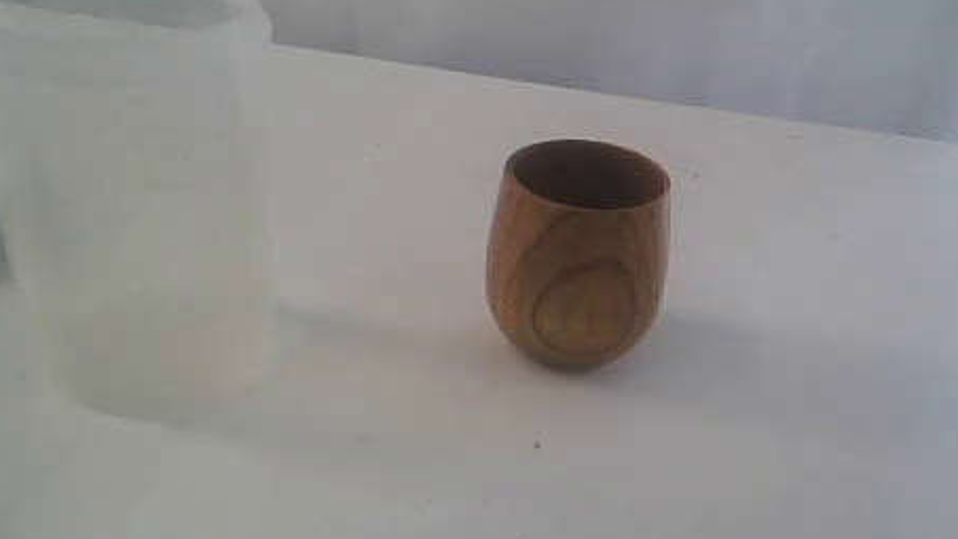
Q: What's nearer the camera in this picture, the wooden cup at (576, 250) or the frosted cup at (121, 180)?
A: the frosted cup
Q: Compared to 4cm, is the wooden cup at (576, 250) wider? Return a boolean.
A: true
